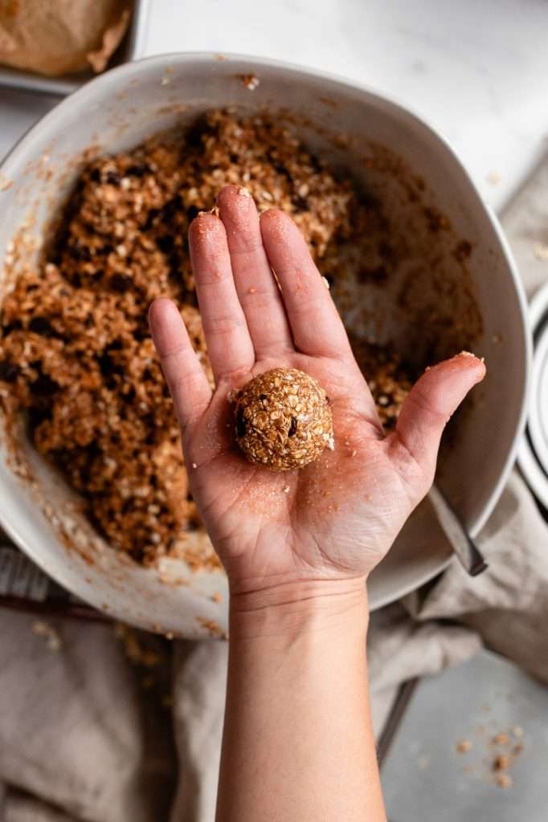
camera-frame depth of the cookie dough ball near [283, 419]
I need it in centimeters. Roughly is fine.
Approx. 52 cm
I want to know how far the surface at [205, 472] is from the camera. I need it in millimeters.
Approx. 542 mm
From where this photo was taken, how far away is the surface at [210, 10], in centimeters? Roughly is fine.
Approx. 64 cm
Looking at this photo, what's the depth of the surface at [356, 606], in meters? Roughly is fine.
Approx. 0.54 m
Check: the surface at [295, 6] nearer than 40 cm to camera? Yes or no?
No
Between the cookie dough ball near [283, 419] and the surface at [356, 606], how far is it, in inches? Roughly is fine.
Approx. 4 in
